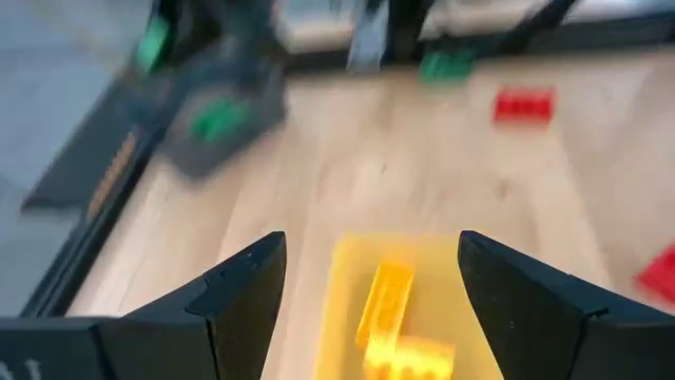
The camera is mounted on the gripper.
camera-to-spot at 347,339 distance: 29.5 cm.
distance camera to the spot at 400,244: 27.8 cm.
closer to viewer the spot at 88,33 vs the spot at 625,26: The spot at 625,26.
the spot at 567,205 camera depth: 33.1 cm.
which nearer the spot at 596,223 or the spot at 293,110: The spot at 596,223.
